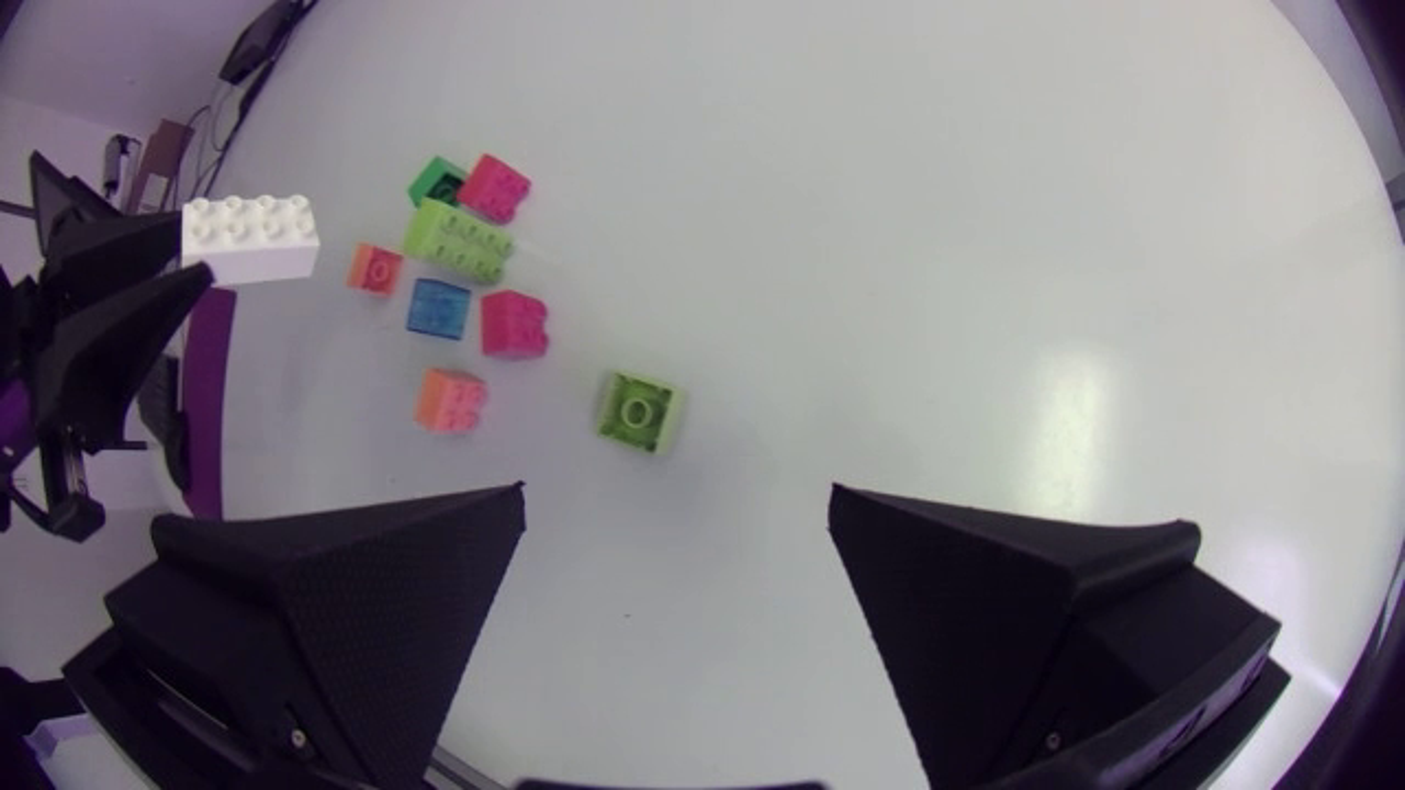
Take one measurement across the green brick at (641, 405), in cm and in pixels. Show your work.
Actual size ~ 3.2 cm
Edges: (630, 444), (649, 379)
Size in pixels = sqrt((649 - 630)**2 + (444 - 379)**2) = 68 px
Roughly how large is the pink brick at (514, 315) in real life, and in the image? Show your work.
Actual size ~ 3.3 cm
Edges: (514, 292), (514, 358)
Size in pixels = 358 - 292 = 66 px
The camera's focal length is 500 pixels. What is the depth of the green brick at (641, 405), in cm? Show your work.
Depth = focal length * actual size / size in pixels = 500 * 3.2 / 68 = 23.5 cm
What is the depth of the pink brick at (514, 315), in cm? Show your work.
Depth = focal length * actual size / size in pixels = 500 * 3.3 / 66 = 25.0 cm
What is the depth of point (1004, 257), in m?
0.20
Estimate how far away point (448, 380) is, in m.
0.24
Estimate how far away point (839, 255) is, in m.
0.22
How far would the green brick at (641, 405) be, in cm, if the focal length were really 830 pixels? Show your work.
Depth = focal length * actual size / size in pixels = 830 * 3.2 / 68 = 39.1 cm
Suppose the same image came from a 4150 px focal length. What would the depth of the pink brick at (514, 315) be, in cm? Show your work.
Depth = focal length * actual size / size in pixels = 4150 * 3.3 / 66 = 207.5 cm
